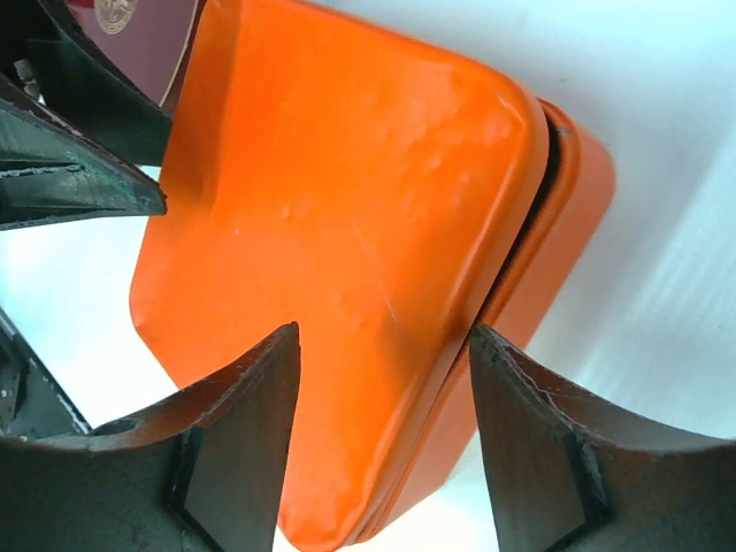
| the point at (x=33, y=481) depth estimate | 0.04 m. |
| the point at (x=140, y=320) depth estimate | 0.27 m. |
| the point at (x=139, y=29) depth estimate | 0.37 m. |
